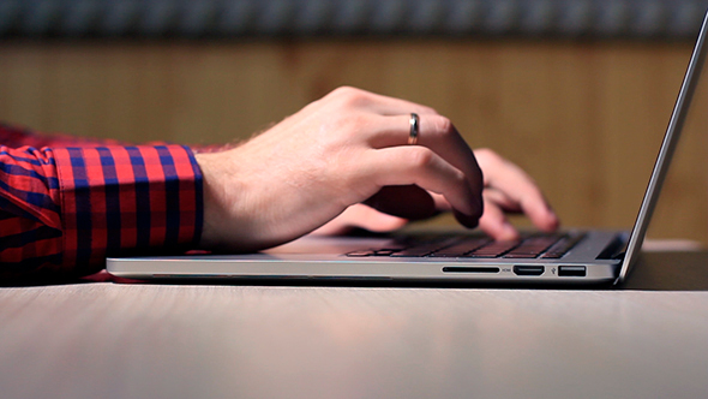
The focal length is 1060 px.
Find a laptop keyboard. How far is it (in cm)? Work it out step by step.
Location: (480, 248)
Opposite edges: (348, 252), (583, 236)
Apparent size = √((583 - 348)² + (252 - 236)²) = 236 px
Real size ≈ 11.4 cm
Depth = focal length · real size / apparent size = 1060 · 11.4 / 236 = 51.2 cm
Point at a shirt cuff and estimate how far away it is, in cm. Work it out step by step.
Location: (127, 201)
Opposite edges: (61, 209), (202, 192)
Apparent size = √((202 - 61)² + (209 - 192)²) = 142 px
Real size ≈ 6.4 cm
Depth = focal length · real size / apparent size = 1060 · 6.4 / 142 = 47.8 cm
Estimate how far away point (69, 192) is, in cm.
46.6
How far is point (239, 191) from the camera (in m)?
0.49
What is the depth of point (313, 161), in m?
0.49
